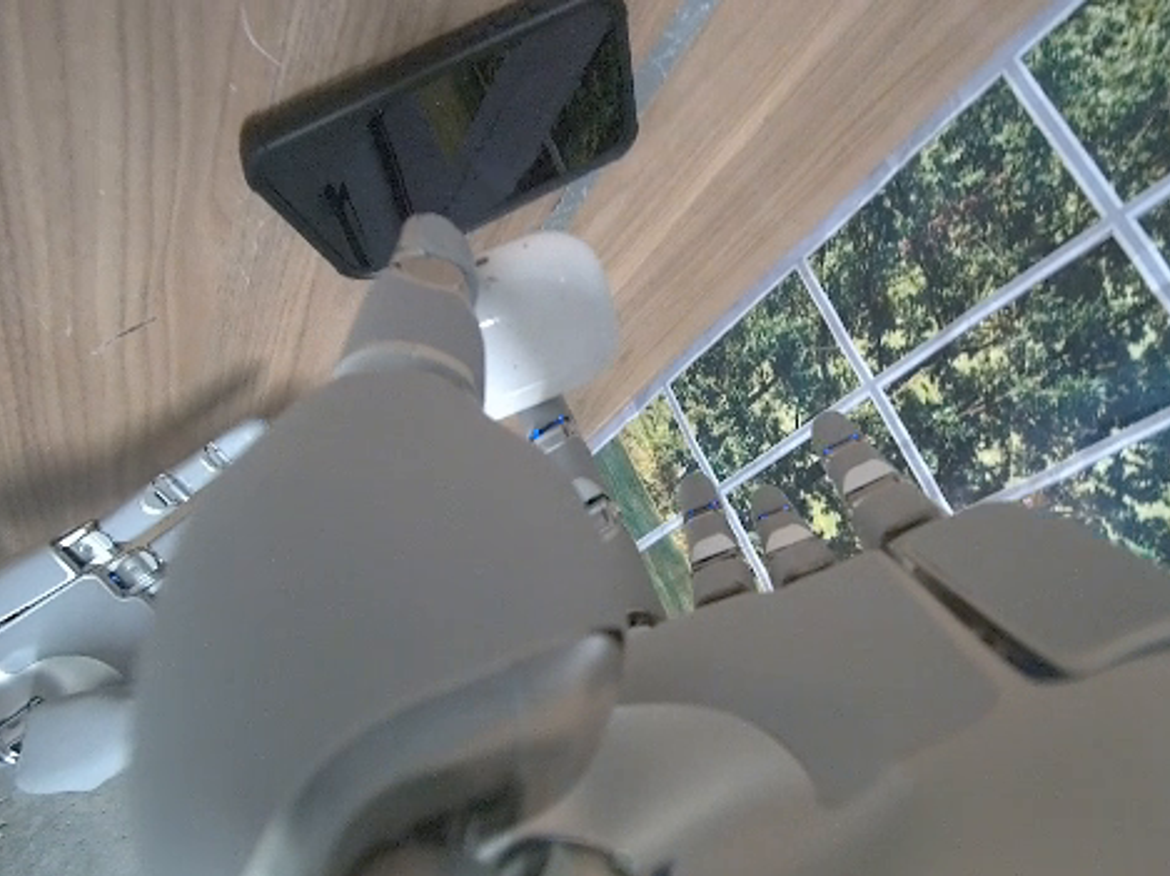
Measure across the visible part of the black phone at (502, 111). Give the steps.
Actual size: about 16.7 cm
Opposite edges: (277, 212), (630, 54)
Apparent size = sqrt((630 - 277)^2 + (212 - 54)^2) = 387 px
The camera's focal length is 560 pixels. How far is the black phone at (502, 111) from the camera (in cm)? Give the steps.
Depth = focal length * actual size / apparent size = 560 * 16.7 / 387 = 24.2 cm
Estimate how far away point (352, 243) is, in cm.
26.9
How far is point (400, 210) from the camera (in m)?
0.267
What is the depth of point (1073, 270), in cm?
40.2
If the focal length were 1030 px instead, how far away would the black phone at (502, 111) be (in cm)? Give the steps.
Depth = focal length * actual size / apparent size = 1030 * 16.7 / 387 = 44.4 cm
